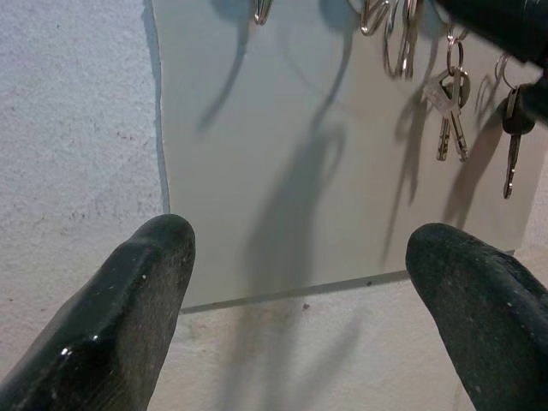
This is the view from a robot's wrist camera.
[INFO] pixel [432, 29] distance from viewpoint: 21.1 centimetres.
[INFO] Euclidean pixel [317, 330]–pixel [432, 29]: 21.5 centimetres.
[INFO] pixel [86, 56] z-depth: 16.3 centimetres.
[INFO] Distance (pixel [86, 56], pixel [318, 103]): 12.0 centimetres.
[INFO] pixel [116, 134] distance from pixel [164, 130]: 2.3 centimetres.
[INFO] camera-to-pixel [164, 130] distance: 18.3 centimetres.
